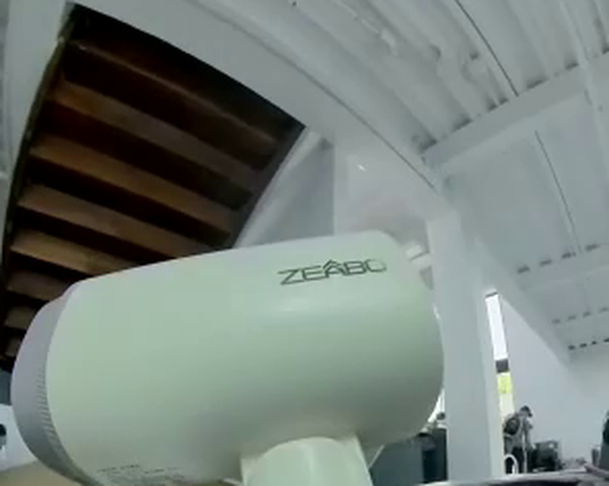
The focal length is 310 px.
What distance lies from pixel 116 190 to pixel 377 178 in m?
1.42

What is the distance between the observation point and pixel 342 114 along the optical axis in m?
1.50

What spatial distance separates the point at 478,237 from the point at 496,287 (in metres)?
0.75

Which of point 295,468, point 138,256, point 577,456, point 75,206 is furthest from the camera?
point 577,456

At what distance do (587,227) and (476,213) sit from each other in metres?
1.07

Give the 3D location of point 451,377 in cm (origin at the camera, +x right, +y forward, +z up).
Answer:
(77.2, 139.2, -66.9)

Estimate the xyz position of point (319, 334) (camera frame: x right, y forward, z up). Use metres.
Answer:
(0.004, 0.073, -0.022)

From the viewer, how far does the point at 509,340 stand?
5192mm

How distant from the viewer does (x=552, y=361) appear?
4383mm

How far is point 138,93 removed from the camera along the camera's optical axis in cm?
145.5

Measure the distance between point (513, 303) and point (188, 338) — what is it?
356.0cm

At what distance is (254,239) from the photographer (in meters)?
2.01

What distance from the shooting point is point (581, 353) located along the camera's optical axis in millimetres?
4082

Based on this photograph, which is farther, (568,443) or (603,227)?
(568,443)

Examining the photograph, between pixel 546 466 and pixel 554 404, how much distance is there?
3.880ft

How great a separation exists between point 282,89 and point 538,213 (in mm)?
2049

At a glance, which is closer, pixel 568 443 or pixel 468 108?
pixel 468 108

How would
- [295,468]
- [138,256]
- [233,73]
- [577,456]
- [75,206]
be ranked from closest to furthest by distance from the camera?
1. [295,468]
2. [233,73]
3. [75,206]
4. [138,256]
5. [577,456]

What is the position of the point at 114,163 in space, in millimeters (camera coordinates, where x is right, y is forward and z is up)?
(-975, 1560, 453)

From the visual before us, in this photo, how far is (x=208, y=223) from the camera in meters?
1.79

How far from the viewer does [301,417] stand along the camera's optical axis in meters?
0.07

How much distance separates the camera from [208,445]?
0.07m
